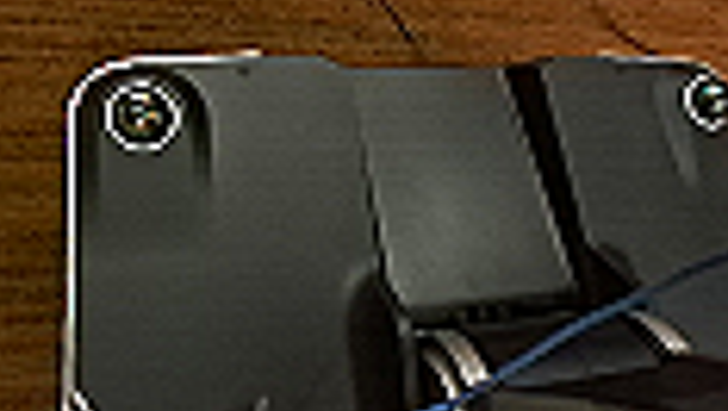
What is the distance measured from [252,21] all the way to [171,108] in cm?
36.1

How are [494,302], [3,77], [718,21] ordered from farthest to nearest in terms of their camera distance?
[718,21] → [3,77] → [494,302]

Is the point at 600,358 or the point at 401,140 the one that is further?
the point at 401,140

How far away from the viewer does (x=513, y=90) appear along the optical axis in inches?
22.78

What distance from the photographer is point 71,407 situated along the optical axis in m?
0.378

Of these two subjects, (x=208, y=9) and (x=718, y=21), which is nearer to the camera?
(x=208, y=9)

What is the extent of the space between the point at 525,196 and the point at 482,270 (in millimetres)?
92

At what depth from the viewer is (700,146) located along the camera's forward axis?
1.907 feet

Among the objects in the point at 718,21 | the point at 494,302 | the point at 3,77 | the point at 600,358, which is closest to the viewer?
the point at 600,358

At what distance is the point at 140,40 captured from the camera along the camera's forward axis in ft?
2.321

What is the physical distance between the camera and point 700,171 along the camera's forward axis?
574 mm

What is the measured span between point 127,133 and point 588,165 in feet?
1.337

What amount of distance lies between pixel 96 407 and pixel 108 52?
1.558ft

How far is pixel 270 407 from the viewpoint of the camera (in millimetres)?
398

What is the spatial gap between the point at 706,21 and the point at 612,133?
2.016 feet

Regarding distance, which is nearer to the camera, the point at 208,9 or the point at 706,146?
the point at 706,146

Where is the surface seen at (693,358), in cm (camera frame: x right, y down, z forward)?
(21.3, 9.8, 37.4)

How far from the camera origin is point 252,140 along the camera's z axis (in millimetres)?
449

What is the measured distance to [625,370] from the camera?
365 mm

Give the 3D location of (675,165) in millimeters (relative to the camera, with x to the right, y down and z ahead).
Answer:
(308, -41, 568)

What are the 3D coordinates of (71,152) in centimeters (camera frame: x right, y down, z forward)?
(-21.6, -3.9, 40.9)

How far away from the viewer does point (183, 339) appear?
1.319 ft

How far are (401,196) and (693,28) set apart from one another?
77.6 cm
